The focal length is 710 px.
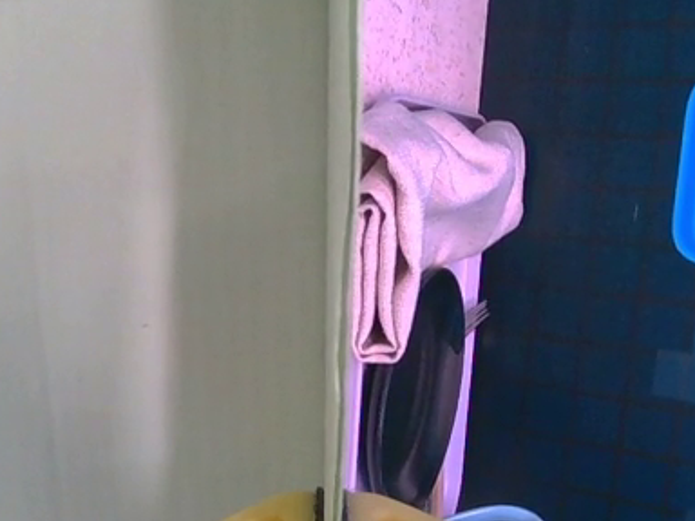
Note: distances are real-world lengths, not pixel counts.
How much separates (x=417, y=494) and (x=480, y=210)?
0.171 meters

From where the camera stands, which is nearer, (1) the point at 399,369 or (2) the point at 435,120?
(2) the point at 435,120

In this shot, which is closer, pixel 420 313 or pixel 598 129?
pixel 420 313

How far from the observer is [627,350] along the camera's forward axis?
0.511 m

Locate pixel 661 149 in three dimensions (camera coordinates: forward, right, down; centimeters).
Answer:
(49.2, 21.5, -7.6)

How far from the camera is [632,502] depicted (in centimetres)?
51.8

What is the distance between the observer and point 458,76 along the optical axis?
18.79 inches

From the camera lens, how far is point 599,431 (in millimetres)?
523

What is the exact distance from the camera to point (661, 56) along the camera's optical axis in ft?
1.597

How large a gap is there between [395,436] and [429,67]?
0.216m

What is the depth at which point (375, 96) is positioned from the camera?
1.163ft

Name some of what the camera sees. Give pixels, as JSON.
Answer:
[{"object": "box", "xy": [15, 189]}]

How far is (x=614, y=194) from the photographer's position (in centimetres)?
50.6

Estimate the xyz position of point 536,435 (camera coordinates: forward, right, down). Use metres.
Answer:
(0.540, 0.143, 0.132)

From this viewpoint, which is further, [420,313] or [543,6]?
[543,6]

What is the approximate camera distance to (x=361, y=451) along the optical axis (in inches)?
14.28

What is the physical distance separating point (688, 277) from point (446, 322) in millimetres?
179

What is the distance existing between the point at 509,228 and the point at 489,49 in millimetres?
138
